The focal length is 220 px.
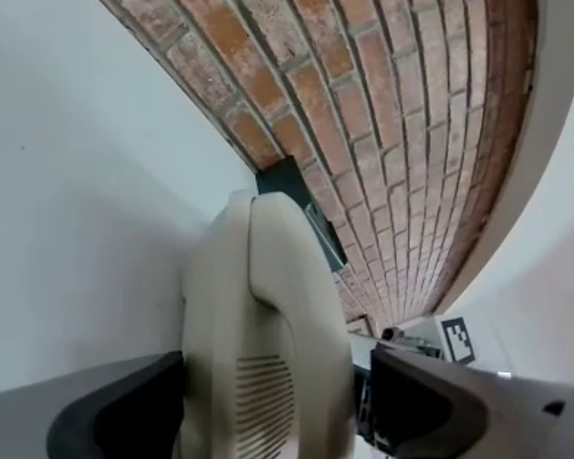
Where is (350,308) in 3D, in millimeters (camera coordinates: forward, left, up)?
(1291, -392, -487)

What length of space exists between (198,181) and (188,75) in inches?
6.69

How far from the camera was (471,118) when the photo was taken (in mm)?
407

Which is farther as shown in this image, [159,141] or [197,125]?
[197,125]

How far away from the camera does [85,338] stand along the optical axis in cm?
9.2

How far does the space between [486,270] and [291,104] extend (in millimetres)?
1303

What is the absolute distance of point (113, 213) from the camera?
0.138 metres

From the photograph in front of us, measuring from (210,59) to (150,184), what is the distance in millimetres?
213

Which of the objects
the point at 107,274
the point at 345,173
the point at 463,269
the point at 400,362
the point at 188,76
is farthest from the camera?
the point at 463,269

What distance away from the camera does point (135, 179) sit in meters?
0.166

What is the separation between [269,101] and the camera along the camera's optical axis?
12.86 inches

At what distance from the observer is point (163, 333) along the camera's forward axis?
13.9 centimetres

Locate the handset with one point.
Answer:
(262,370)

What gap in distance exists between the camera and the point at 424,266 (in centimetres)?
103.0

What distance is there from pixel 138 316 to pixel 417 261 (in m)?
1.111

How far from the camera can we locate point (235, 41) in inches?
9.85

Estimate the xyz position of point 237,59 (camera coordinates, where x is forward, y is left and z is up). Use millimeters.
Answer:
(269, 69, 241)

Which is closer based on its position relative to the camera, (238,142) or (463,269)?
(238,142)
